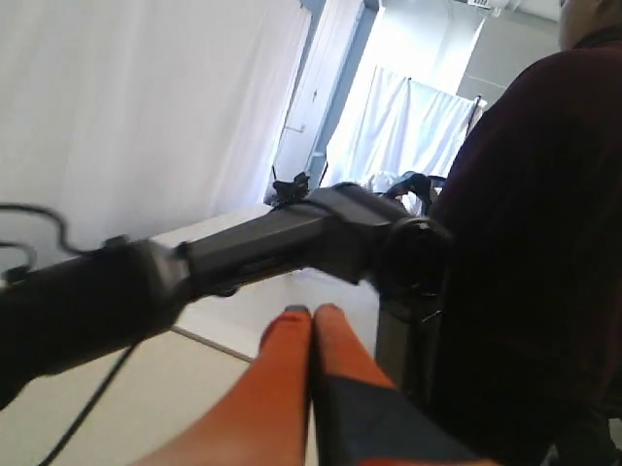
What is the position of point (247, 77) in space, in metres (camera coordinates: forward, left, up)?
(1.955, 0.255, 0.547)

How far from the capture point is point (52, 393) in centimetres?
67.9

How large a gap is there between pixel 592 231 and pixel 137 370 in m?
0.74

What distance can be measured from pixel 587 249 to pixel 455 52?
17.627 feet

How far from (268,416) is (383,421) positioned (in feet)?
0.05

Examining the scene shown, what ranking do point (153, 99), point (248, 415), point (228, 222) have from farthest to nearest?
point (228, 222) → point (153, 99) → point (248, 415)

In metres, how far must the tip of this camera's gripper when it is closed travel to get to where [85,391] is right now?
0.71

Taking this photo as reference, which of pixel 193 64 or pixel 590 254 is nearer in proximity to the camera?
pixel 590 254

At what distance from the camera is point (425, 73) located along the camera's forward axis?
5707 millimetres

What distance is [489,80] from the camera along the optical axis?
535.3 cm

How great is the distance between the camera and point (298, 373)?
85 mm

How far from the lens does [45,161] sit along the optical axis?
1032 millimetres

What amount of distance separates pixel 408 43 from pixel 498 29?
0.99m

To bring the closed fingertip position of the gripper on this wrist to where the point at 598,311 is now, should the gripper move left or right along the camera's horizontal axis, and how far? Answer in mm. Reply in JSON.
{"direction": "right", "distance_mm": 443}

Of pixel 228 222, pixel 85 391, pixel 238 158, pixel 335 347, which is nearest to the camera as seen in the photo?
pixel 335 347

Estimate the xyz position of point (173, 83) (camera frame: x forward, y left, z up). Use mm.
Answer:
(1435, 407, 380)

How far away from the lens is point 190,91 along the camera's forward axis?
154.8cm

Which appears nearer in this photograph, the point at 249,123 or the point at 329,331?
the point at 329,331

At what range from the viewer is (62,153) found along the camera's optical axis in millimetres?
1077

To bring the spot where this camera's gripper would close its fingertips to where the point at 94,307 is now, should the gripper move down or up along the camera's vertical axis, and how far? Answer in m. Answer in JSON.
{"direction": "down", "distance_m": 0.031}

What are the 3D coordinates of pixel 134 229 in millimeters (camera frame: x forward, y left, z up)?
(1463, 533, -56)

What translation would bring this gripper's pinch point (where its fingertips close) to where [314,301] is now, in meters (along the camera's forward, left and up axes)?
(1.232, -0.011, -0.223)

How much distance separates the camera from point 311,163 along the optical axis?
5.27m

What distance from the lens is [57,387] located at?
2.277 ft

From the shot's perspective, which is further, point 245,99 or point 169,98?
point 245,99

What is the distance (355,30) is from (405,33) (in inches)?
27.63

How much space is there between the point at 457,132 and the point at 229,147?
85.13 inches
